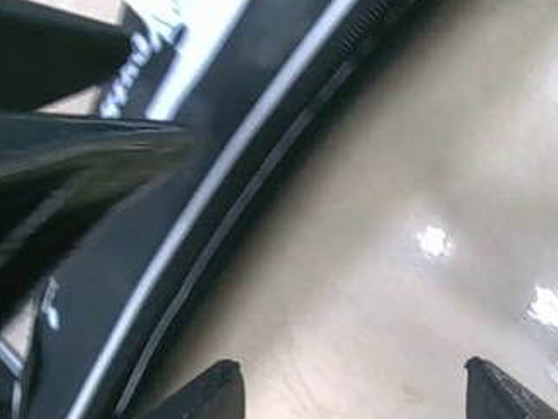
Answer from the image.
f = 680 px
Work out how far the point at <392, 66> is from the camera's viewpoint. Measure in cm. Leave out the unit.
25.2

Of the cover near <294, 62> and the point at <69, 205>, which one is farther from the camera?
cover near <294, 62>

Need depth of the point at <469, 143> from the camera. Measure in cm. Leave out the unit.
23.0

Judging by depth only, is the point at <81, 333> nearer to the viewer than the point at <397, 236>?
No.

